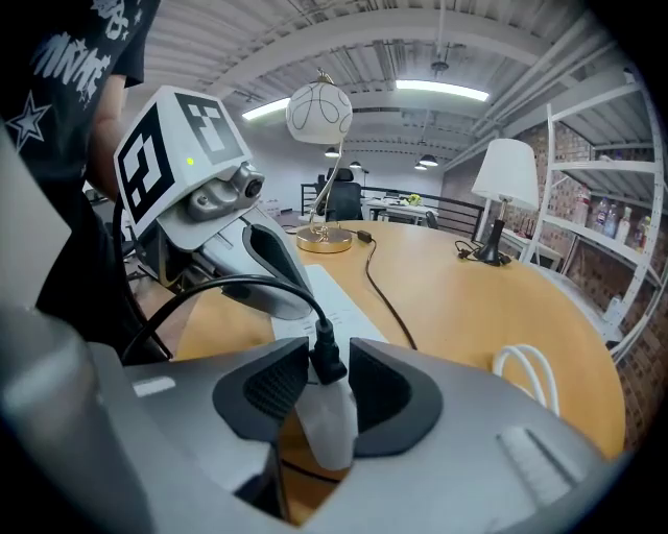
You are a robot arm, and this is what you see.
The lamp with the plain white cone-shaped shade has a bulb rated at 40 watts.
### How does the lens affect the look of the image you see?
The view has wide fisheye distortion, with curved lines and dark corners.

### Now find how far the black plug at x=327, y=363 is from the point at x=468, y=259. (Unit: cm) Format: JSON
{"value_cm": 47.7}

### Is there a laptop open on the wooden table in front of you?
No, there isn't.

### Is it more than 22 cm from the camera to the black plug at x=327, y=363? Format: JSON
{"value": false}

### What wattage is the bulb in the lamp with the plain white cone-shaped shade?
40 watts

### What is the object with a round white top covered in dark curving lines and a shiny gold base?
It is a table lamp.

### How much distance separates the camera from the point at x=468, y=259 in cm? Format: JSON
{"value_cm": 36.6}

